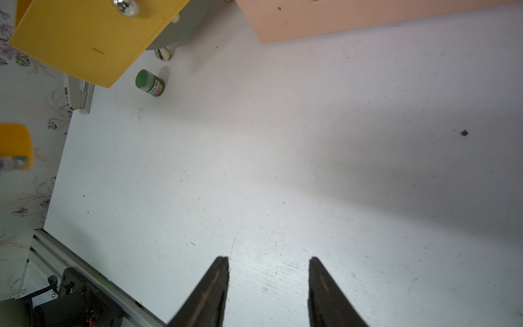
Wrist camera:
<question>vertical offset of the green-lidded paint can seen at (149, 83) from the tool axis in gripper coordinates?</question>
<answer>6.0 centimetres up.</answer>
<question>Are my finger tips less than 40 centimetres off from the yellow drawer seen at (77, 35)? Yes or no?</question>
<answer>Yes.</answer>
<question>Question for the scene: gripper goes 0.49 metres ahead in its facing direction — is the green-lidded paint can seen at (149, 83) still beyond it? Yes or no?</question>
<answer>No.</answer>
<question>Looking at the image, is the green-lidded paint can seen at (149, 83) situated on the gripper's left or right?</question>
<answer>Left.</answer>
